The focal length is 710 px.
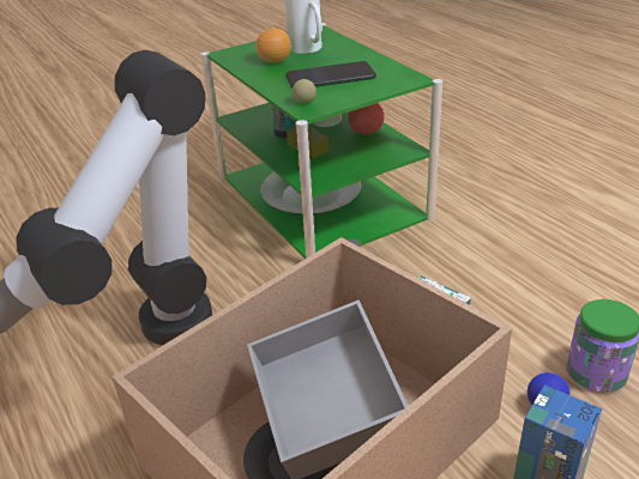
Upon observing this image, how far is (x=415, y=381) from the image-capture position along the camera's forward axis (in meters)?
1.050

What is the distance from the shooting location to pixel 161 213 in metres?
1.036

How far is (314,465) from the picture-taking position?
33.86 inches

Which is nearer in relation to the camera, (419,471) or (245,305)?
(419,471)

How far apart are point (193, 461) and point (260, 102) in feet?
4.303

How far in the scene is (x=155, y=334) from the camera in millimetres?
1129

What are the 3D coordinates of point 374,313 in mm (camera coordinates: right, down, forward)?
(84, 112, 1078)

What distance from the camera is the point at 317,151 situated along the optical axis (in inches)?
52.55

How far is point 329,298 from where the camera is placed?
3.597 feet

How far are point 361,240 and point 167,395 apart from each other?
1.813 ft

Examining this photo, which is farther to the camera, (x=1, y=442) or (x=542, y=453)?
(x=1, y=442)

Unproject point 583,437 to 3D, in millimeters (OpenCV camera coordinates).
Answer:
(295, 222, 795)

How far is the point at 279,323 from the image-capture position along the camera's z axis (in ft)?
3.389

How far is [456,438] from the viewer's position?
906 millimetres

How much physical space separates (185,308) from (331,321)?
0.269 meters

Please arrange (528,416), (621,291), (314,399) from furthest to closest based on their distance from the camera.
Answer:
(621,291), (314,399), (528,416)

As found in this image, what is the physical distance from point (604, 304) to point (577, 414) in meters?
0.240
